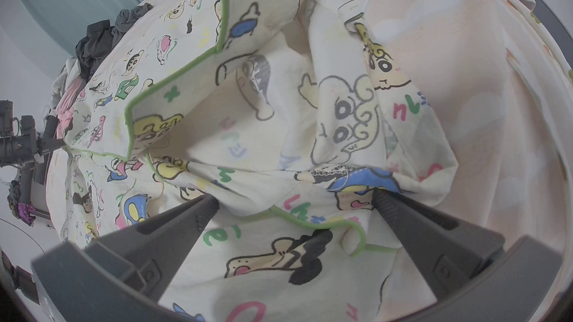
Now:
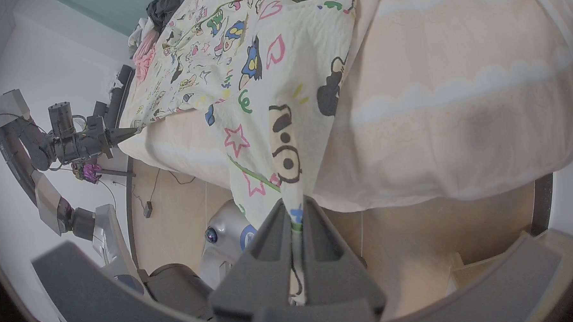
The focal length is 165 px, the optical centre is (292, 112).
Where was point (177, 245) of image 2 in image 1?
out of view
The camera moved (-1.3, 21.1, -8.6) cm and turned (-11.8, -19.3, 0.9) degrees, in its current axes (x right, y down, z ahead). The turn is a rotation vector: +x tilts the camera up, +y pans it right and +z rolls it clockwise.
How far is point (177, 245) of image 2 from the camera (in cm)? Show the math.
In image 1: out of view, so can't triangulate
Depth by eye: about 84.4 cm
